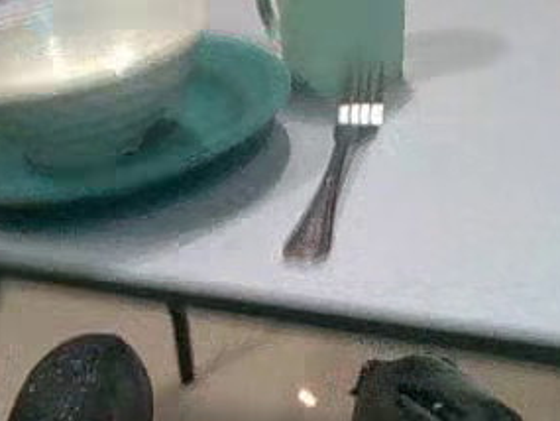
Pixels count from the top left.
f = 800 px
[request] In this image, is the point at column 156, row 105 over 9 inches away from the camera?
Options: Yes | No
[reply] Yes
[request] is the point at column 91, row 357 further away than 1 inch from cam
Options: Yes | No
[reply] Yes
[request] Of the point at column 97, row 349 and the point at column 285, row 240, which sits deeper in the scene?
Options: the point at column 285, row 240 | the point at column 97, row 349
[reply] the point at column 285, row 240
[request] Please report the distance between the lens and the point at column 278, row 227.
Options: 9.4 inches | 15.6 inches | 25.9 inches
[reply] 15.6 inches
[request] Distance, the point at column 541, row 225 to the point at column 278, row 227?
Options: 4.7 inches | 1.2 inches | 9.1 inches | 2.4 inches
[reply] 4.7 inches
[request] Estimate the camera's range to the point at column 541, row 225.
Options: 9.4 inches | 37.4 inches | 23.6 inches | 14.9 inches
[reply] 14.9 inches
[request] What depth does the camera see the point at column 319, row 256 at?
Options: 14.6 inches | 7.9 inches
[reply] 14.6 inches
